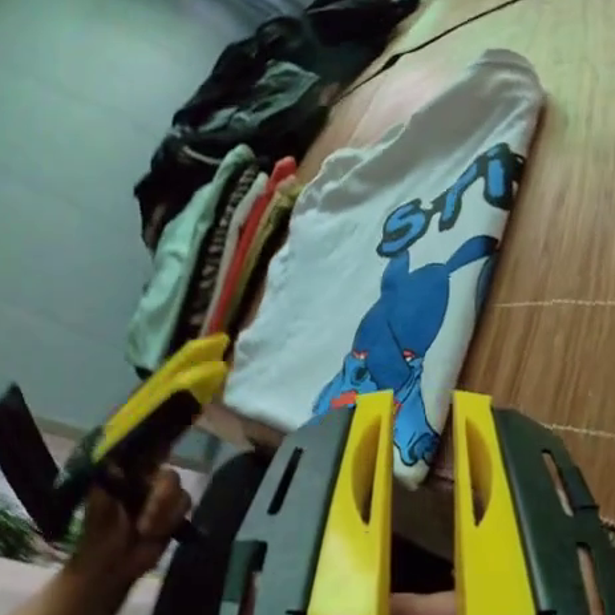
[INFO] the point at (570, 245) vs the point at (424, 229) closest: The point at (570, 245)
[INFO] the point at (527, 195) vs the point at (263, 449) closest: The point at (527, 195)
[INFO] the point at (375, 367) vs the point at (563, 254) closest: The point at (563, 254)
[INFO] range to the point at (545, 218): 9in
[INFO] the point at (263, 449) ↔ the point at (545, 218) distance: 16in
